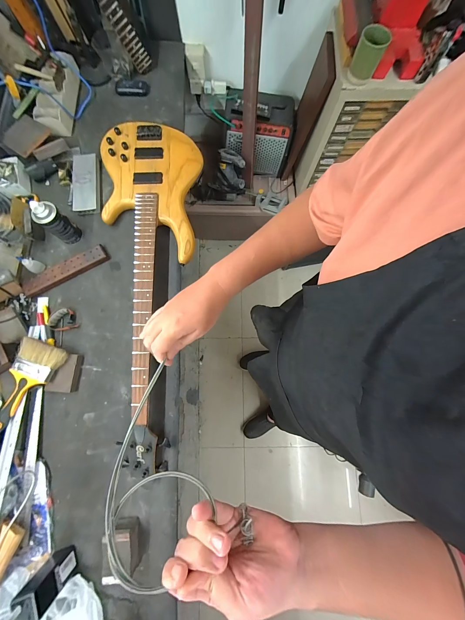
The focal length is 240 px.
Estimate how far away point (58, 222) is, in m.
0.649
